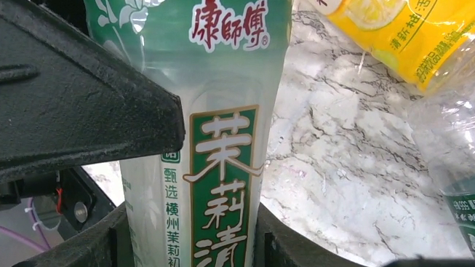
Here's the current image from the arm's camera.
Swinging the camera to the left, is the marble lost from view later or earlier than the middle of the current shot? -> Earlier.
To push the marble off the nearer of the photo's left and right edges, which side of it do I poke, left or right? -> Left.
